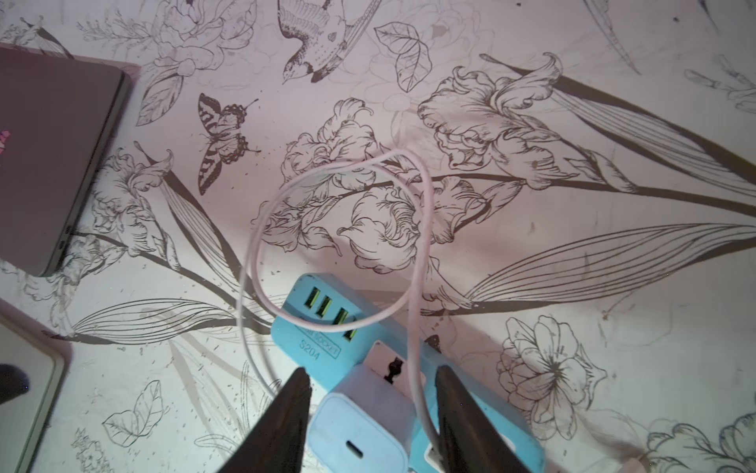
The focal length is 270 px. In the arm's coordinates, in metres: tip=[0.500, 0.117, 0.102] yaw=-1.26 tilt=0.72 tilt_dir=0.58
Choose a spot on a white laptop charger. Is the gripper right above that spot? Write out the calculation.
White laptop charger: at (364, 418)
Where the gripper would land: (396, 352)
Gap right in the image ~ -0.009 m
Gap up in the image ~ -0.017 m
Image right, in the arm's axes = (cos(yaw), sin(yaw)) = (cos(-1.26), sin(-1.26)) = (0.306, -0.952)
Image up, in the arm's axes = (-sin(yaw), cos(yaw)) = (0.952, 0.306)
Move = gap right * image right + gap up * image up = -0.009 * (0.306, -0.952) + (-0.017) * (0.952, 0.306) = (-0.019, 0.003) m
Goal = tip + move = (0.500, 0.117) + (-0.019, 0.003) = (0.481, 0.120) m
Distance to move = sqrt((-0.019)**2 + 0.003**2) = 0.019 m
Lined up (within 0.02 m)? 0.019 < 0.02, so yes
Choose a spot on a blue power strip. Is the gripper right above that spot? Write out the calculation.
Blue power strip: at (311, 336)
Where the gripper would land: (396, 352)
Gap right in the image ~ -0.053 m
Gap up in the image ~ 0.006 m
Image right, in the arm's axes = (cos(yaw), sin(yaw)) = (cos(-1.26), sin(-1.26)) = (0.306, -0.952)
Image up, in the arm's axes = (-sin(yaw), cos(yaw)) = (0.952, 0.306)
Move = gap right * image right + gap up * image up = -0.053 * (0.306, -0.952) + 0.006 * (0.952, 0.306) = (-0.011, 0.052) m
Goal = tip + move = (0.500, 0.117) + (-0.011, 0.052) = (0.489, 0.169) m
Distance to move = sqrt((-0.011)**2 + 0.052**2) = 0.053 m
Lined up (within 0.02 m)? 0.053 >= 0.02, so no
